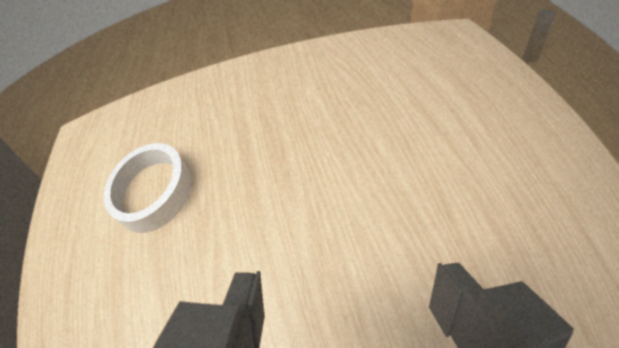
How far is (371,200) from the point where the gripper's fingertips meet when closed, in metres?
0.144

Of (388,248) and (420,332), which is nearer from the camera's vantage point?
(420,332)

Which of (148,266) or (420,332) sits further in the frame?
(148,266)

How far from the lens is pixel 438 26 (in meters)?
0.429

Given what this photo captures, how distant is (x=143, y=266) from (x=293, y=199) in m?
0.150

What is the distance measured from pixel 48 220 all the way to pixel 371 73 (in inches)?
17.75

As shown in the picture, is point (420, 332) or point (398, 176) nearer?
point (420, 332)

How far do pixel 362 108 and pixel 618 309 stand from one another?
350 millimetres

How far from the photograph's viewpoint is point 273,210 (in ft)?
0.831

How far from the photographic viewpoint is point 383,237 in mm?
229

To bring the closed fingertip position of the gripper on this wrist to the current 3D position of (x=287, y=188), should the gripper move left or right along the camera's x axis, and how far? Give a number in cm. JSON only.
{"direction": "left", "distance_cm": 3.7}

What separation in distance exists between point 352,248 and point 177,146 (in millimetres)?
220

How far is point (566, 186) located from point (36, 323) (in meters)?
0.581

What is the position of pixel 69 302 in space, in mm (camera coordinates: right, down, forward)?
(-238, 127, 207)

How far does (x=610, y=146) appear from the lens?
1.329 metres

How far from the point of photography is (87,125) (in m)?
0.364

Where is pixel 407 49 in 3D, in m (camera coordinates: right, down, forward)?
(0.141, -0.178, 0.386)

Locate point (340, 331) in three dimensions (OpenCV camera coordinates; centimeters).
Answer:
(2.2, 11.1, 19.0)

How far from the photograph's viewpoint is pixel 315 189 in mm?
262

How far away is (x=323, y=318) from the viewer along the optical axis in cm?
19.6

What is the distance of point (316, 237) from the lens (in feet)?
0.771

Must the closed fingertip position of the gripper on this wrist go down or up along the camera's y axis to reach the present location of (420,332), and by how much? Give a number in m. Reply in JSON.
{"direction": "down", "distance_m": 0.065}

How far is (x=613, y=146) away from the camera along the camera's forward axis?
132.6cm

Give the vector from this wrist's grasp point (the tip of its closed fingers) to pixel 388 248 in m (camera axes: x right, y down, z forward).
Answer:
(0.045, 0.010, 0.110)

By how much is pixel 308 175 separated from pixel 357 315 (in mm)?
131
